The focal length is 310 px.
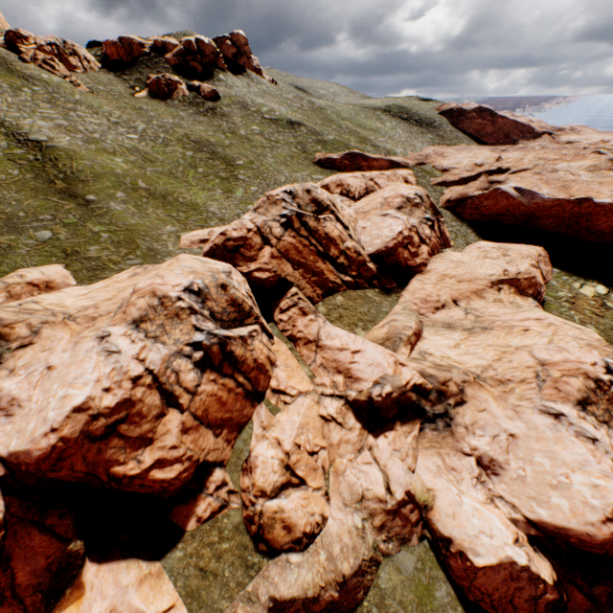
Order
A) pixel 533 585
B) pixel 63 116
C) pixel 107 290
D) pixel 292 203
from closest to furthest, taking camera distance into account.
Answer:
1. pixel 533 585
2. pixel 107 290
3. pixel 292 203
4. pixel 63 116

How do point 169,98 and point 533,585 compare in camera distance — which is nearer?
point 533,585

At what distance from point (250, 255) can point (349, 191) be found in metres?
21.9

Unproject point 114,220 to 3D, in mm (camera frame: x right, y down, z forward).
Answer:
(-18905, -8439, 30172)

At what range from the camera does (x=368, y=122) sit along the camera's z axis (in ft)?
232

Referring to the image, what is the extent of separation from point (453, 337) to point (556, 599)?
16321mm

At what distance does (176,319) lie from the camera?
17.8 m

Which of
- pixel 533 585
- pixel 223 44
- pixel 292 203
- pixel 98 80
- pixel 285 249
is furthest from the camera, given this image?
pixel 223 44

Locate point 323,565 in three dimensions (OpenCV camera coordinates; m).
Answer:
(0.82, 12.71, 15.04)

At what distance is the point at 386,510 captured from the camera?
17.1 m

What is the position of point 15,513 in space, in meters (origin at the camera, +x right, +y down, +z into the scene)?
(-12.05, 8.59, 12.70)

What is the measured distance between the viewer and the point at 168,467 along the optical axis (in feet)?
49.1

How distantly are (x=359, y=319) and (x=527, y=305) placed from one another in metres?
17.0

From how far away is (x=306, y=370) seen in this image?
23719 mm

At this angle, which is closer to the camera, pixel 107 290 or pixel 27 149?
pixel 107 290

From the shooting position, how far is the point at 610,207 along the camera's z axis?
40.5m

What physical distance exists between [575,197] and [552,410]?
36.8 m

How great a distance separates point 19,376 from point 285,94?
75790mm

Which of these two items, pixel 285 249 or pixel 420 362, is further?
pixel 285 249

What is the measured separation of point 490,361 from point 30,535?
92.1ft

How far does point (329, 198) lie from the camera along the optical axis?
33.5 metres

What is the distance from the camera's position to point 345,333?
25469 millimetres

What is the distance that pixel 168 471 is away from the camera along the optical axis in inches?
588
